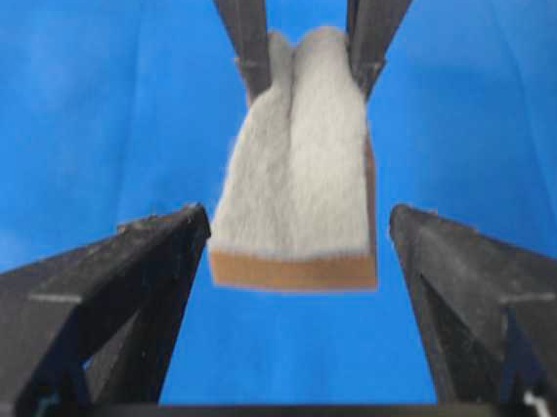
required jaw opening for the sponge located at 298,193: 50 mm
